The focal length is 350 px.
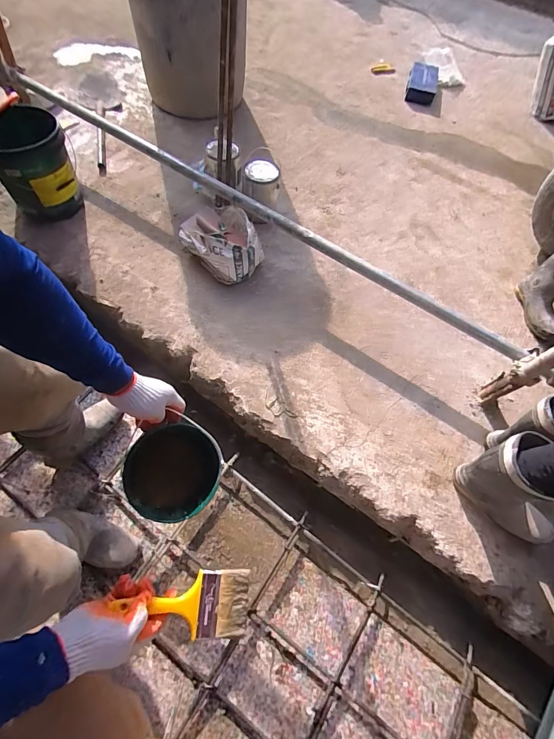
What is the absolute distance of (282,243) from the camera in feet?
4.695

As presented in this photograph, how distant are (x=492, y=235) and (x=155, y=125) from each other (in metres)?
1.674

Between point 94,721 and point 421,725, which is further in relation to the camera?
point 421,725

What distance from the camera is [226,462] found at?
3.961 feet

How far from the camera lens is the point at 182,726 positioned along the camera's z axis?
3.027ft

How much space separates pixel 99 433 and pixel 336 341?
878mm

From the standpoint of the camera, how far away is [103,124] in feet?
4.153

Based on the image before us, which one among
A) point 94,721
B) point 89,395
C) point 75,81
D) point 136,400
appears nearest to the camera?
point 136,400

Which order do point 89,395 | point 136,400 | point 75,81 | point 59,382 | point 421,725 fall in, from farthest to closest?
1. point 75,81
2. point 89,395
3. point 421,725
4. point 59,382
5. point 136,400

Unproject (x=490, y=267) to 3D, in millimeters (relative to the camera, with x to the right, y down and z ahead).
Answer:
(949, -460, 1562)

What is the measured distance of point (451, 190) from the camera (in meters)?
1.762

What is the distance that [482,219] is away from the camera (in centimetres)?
169.4

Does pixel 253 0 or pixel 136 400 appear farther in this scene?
pixel 253 0

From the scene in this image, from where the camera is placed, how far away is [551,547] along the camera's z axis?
3.495 ft

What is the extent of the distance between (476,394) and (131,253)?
1385 mm

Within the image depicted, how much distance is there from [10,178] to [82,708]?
1514mm

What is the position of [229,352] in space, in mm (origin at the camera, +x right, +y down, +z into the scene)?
(-169, -64, 1230)

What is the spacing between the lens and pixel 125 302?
1263 millimetres

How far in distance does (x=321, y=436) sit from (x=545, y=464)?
57.7 centimetres

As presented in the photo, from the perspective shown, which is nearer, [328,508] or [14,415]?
[14,415]

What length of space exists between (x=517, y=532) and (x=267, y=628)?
767mm

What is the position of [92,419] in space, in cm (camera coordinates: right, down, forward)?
(-59.9, 15.9, 113.1)

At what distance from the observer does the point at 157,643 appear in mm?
996
